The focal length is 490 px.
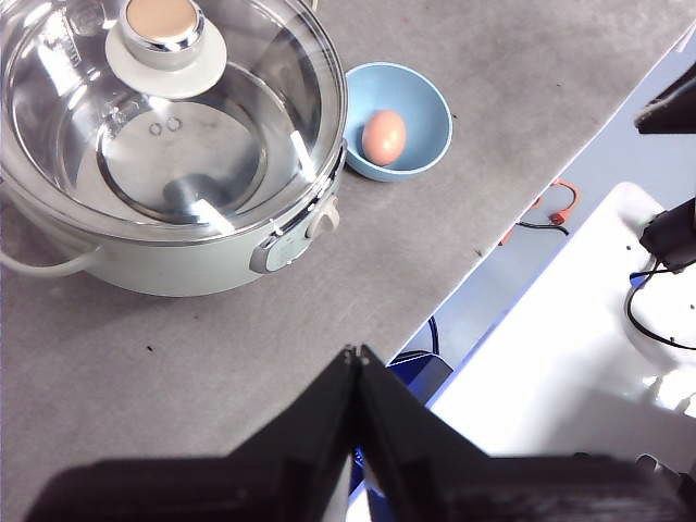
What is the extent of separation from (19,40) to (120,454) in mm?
302

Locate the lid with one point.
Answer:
[164, 109]

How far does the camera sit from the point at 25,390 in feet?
1.237

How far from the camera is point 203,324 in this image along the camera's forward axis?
16.56 inches

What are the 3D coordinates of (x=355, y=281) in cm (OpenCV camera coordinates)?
(-0.1, 1.8, 46.3)

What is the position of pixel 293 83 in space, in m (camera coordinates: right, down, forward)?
(-0.052, -0.147, 0.407)

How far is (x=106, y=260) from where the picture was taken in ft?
1.026

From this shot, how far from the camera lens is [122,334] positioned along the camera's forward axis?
40.4 cm

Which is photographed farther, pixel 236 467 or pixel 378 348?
pixel 378 348

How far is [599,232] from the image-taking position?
0.596m

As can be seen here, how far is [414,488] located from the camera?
0.065m

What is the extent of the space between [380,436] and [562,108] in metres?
0.587

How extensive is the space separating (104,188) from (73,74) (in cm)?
8.5

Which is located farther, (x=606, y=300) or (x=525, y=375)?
(x=606, y=300)

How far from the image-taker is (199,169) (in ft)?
1.322

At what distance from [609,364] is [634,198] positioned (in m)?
0.233

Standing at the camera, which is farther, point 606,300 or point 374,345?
point 606,300

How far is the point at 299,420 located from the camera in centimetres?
9.0
